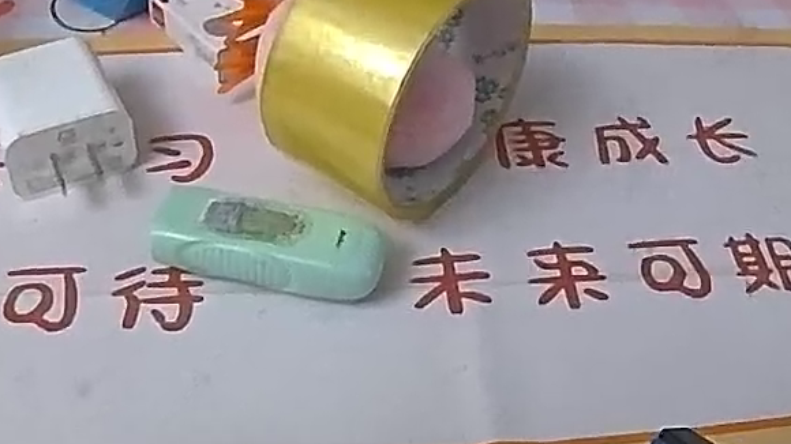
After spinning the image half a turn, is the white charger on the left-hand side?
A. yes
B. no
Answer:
B
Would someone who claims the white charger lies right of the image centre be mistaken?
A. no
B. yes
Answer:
B
